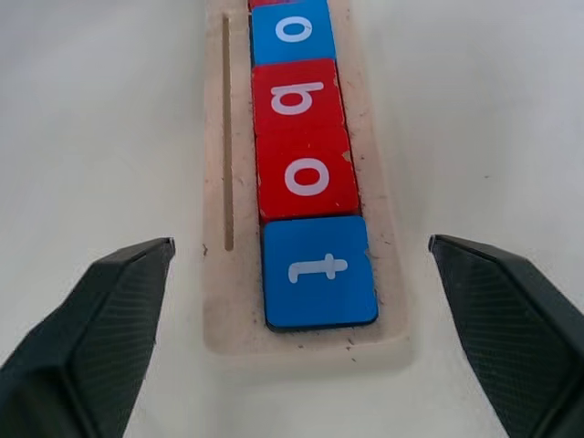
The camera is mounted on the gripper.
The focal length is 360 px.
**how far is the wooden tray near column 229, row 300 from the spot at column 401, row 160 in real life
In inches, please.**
3.1 in.

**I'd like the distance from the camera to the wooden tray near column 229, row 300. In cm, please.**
11.4 cm.

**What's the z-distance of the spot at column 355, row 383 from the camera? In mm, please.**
110 mm.

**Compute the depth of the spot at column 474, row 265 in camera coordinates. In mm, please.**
81 mm.

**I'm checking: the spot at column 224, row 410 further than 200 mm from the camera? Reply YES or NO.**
NO.

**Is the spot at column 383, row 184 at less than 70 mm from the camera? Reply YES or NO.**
NO.

